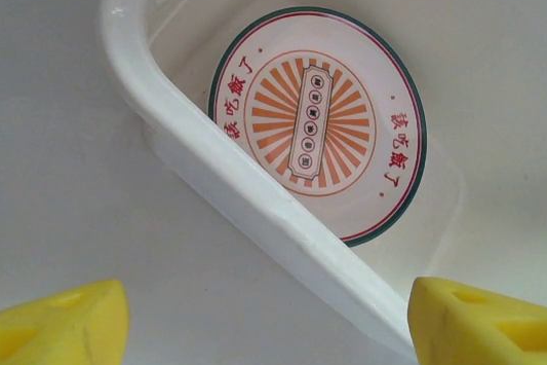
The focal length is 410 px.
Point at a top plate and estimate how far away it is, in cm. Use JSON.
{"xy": [314, 95], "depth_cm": 30.7}
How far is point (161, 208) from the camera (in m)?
0.297
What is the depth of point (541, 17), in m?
0.257
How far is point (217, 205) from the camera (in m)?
0.305
